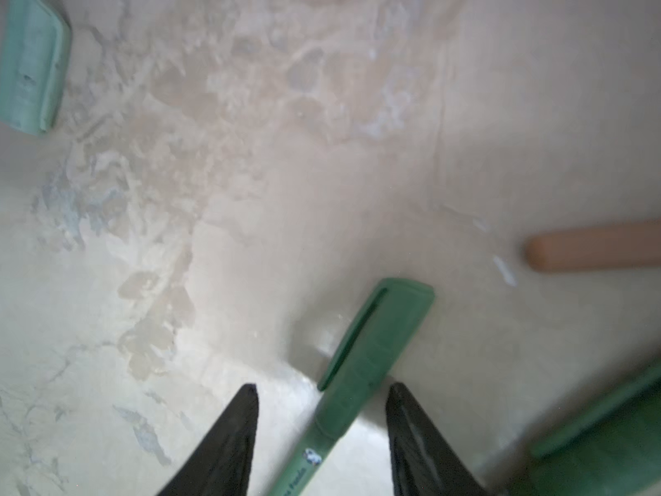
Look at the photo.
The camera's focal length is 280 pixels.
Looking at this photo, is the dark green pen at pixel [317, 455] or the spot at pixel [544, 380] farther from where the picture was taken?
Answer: the dark green pen at pixel [317, 455]
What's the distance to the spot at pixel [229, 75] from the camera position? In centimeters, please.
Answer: 10.7 centimeters
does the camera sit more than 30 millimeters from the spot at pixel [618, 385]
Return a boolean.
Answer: true
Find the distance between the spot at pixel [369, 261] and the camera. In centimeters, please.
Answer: 9.7 centimeters
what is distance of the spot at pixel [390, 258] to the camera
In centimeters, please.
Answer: 9.5 centimeters
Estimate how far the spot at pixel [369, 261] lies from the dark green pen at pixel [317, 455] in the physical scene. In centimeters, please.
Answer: 7.0 centimeters
